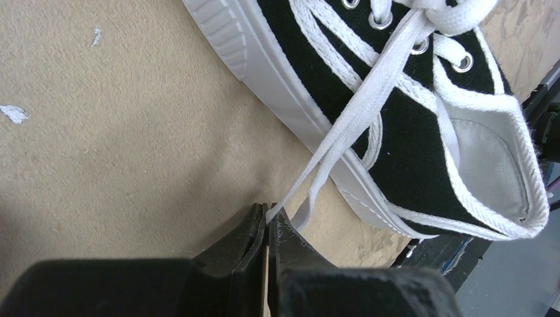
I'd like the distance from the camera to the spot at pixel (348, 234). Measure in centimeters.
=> 19.9 centimeters.
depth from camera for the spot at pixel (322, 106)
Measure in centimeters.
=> 11.1 centimeters.
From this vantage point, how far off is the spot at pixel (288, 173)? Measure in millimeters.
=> 159 millimeters.
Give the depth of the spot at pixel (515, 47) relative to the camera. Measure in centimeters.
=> 26.8 centimeters.
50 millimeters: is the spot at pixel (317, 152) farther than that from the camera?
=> Yes.
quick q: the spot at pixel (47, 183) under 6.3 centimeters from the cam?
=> No.
